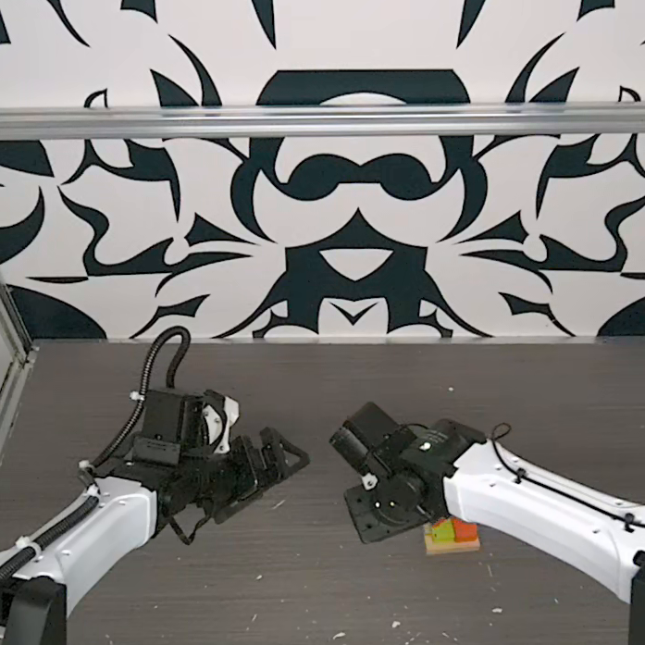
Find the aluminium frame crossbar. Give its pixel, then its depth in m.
(126, 116), 0.966 m
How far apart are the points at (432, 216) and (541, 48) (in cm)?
27.8
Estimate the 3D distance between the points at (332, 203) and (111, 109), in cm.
33.9
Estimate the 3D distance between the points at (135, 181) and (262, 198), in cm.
18.8
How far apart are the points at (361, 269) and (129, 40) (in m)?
0.480
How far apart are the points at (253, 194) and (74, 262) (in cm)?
32.6
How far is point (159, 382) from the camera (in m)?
1.236
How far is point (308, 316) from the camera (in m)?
1.248
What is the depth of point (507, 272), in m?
1.178
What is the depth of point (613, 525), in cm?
52.6
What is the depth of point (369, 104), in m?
0.951
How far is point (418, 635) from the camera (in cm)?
90.4
